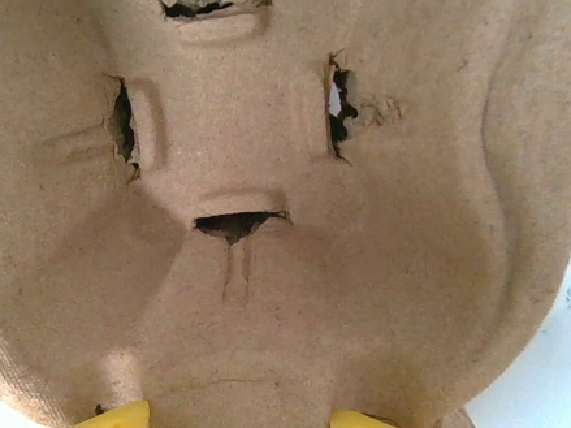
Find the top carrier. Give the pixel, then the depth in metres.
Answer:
(238, 156), 0.123 metres

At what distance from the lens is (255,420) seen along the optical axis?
0.085m

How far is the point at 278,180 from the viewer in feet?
0.403

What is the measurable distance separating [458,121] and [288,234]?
4.8cm

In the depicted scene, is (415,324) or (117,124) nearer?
(415,324)

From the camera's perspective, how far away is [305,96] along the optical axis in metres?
0.121

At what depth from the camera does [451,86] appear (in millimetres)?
81

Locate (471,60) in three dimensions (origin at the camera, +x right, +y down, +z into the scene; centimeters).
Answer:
(2.7, -2.2, 7.7)

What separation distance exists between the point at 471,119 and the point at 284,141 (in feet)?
0.171

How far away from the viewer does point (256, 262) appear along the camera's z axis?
10.8 centimetres

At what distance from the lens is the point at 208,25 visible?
0.111 meters

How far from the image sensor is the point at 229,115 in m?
0.121

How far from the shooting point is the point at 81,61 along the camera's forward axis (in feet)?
0.338

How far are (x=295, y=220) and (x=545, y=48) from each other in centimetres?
6.2

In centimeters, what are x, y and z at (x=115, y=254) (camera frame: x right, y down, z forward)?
(-3.6, 0.9, 10.5)

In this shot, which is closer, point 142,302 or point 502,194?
point 502,194

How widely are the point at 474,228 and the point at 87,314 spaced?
0.227ft
